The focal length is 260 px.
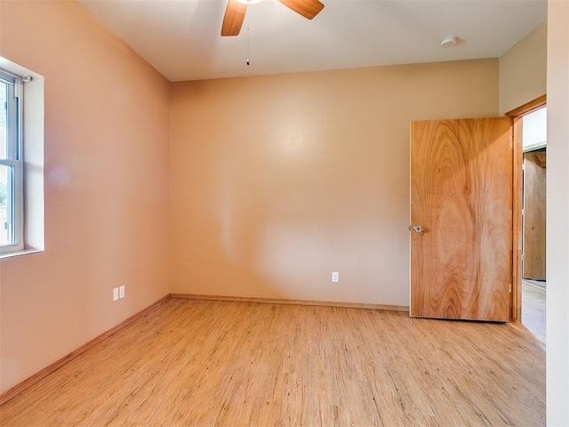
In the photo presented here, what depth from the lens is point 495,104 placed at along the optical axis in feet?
9.09

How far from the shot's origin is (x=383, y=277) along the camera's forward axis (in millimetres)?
2973

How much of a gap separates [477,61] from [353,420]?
3507 mm

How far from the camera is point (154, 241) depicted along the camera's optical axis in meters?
3.00

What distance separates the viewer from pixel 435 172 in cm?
268

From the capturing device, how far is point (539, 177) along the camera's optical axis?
13.1ft

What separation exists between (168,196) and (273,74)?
6.49 ft

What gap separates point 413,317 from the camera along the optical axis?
108 inches

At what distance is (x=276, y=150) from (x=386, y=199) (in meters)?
1.40

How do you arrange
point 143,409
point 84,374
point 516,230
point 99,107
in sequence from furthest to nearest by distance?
point 516,230
point 99,107
point 84,374
point 143,409

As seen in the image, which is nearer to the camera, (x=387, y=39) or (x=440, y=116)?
(x=387, y=39)

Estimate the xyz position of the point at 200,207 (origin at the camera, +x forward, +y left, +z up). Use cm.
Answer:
(326, 106, 7)

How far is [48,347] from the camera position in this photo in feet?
5.92

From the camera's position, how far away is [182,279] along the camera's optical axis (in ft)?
10.8

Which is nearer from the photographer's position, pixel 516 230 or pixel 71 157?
pixel 71 157

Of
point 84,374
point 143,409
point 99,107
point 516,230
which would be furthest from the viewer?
point 516,230

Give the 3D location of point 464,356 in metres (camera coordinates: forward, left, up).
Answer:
(2.04, -1.43, -1.13)

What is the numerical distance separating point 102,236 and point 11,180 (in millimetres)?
736

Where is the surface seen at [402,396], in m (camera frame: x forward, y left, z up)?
(1.62, -0.74, -1.15)

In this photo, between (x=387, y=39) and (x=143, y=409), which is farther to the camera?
(x=387, y=39)

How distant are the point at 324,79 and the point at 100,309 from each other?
3255 millimetres

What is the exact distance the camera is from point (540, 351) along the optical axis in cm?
209

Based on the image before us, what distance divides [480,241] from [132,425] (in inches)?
126
